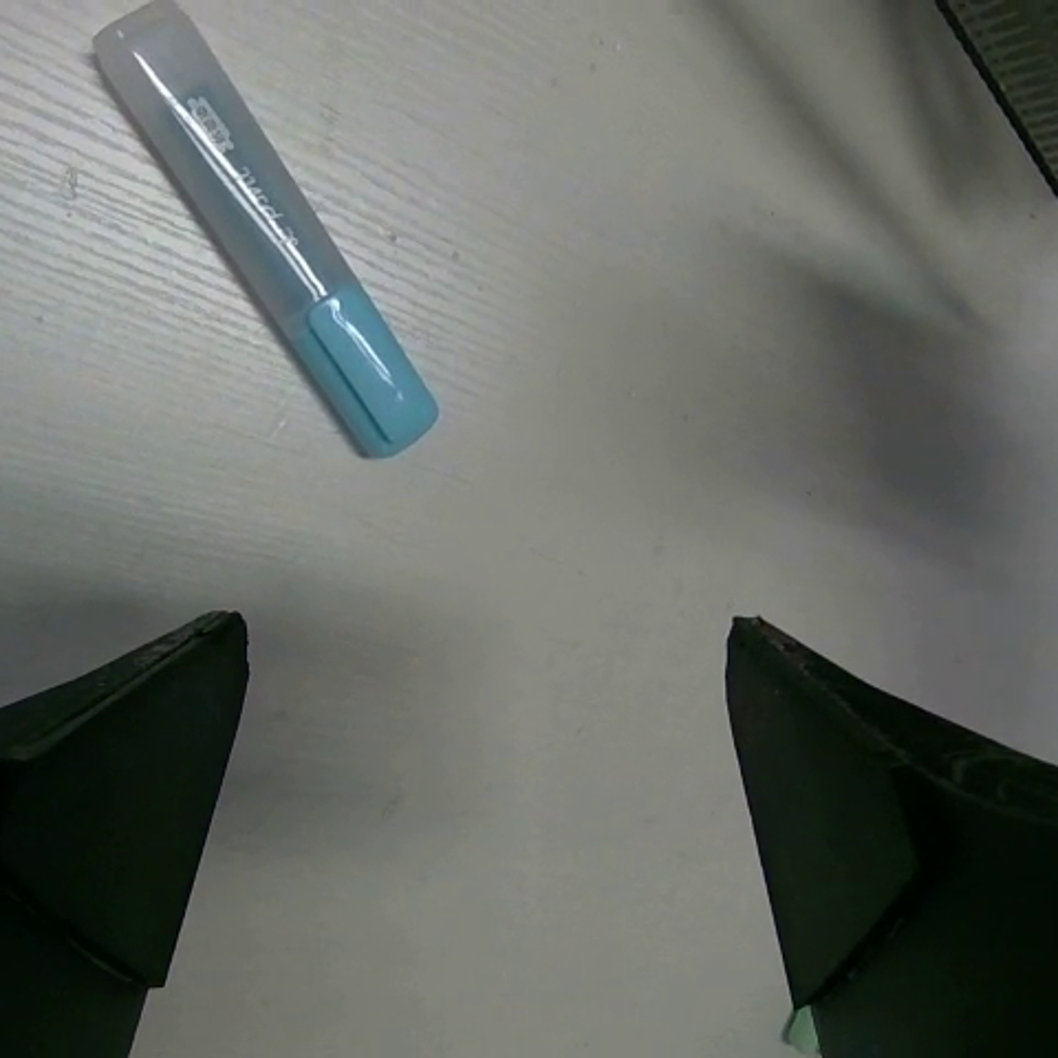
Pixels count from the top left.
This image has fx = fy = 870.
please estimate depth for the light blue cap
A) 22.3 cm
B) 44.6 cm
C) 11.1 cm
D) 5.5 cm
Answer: A
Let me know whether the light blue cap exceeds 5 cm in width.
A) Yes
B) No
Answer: B
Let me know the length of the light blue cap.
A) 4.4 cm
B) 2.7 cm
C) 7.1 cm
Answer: A
